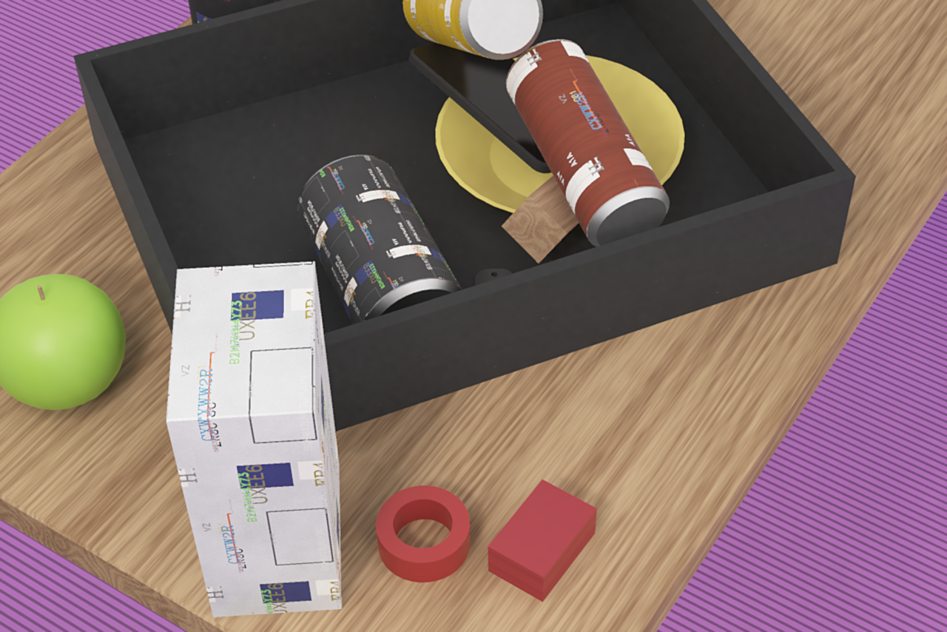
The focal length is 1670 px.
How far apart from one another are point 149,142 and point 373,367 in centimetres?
29.0

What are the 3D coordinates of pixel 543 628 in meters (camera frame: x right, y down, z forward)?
(0.037, 0.163, 0.874)

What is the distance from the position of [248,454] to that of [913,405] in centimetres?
152.9

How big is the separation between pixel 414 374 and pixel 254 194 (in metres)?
0.21

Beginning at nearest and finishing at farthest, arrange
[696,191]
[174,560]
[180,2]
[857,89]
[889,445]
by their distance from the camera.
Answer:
[174,560]
[696,191]
[857,89]
[889,445]
[180,2]

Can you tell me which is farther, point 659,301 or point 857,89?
point 857,89

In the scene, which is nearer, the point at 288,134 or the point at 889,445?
the point at 288,134

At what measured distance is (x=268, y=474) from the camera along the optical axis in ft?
2.60

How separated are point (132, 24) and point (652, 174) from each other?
1.89 meters

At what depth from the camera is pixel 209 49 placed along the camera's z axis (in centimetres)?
110.6

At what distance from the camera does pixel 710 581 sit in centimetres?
197.7

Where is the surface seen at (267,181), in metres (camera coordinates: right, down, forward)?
(-0.136, -0.088, 1.101)

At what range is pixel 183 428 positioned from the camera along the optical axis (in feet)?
2.50

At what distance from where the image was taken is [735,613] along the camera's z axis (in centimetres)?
194.7

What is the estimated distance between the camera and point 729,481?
93.6cm

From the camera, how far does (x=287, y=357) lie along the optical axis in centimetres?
78.1

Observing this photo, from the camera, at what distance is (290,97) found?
1.16 metres
